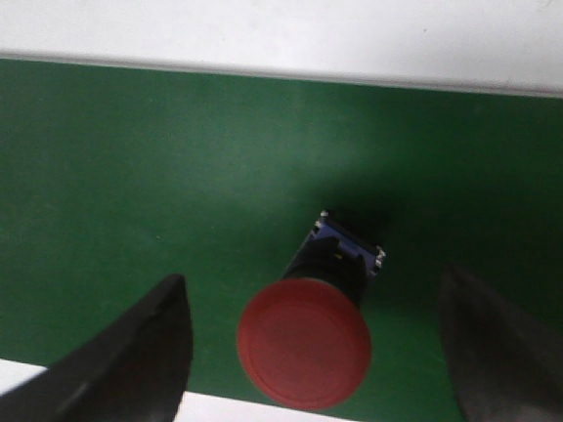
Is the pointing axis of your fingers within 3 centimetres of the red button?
Yep.
